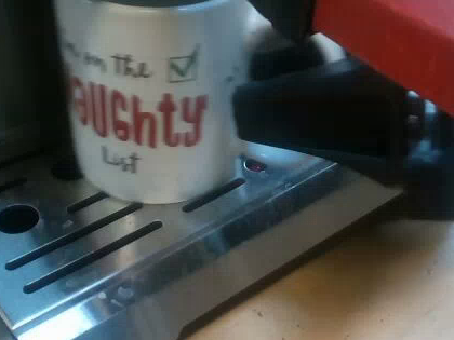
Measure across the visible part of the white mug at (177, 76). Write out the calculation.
True size ≈ 7.2 cm
Opposite edges: (67, 76), (245, 76)
Apparent size = 245 − 67 = 178 px
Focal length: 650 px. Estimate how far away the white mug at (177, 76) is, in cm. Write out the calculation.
Distance from the camera = focal length × true size / apparent size = 650 × 7.2 / 178 = 26.3 cm
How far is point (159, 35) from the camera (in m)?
0.239
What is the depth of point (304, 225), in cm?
31.5
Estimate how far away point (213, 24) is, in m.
0.244
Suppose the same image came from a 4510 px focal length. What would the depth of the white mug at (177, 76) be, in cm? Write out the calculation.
Distance from the camera = focal length × true size / apparent size = 4510 × 7.2 / 178 = 182.4 cm
